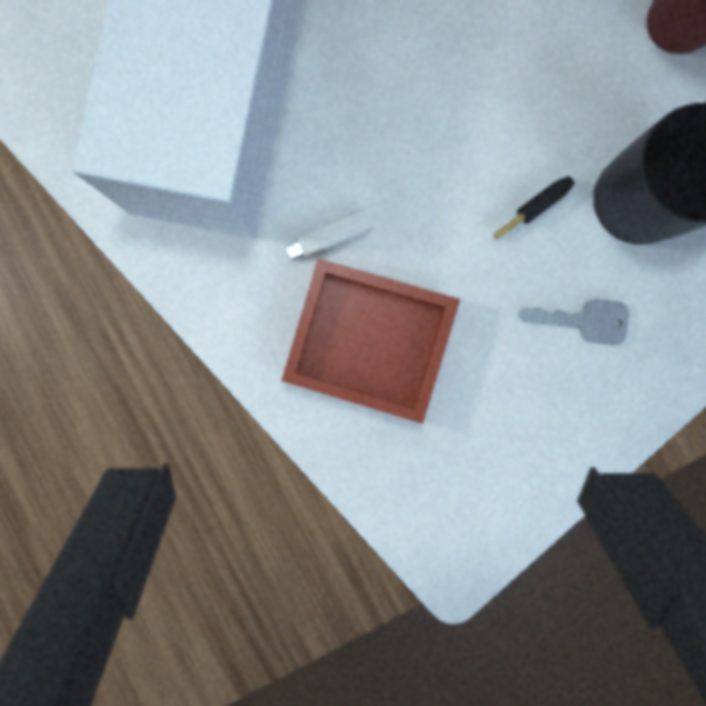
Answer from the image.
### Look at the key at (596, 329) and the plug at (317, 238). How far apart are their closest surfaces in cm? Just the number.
9.0

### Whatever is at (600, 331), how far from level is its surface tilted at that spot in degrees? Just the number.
1

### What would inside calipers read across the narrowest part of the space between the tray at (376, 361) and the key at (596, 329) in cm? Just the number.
3.4

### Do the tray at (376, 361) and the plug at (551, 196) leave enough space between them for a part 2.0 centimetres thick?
Yep.

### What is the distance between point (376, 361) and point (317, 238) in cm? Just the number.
7.3

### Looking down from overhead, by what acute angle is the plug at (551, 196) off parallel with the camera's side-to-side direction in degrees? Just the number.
37

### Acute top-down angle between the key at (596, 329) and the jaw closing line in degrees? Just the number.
6

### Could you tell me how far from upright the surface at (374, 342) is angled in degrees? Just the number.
90

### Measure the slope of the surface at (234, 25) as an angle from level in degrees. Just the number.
0

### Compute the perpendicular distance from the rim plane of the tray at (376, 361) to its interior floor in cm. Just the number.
0.8

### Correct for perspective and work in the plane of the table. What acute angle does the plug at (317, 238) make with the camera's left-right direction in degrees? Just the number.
23

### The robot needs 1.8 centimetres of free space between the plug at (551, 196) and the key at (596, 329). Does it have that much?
Yep.

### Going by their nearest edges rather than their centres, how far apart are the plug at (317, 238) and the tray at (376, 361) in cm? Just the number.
0.5

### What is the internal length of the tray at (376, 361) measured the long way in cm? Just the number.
6.4

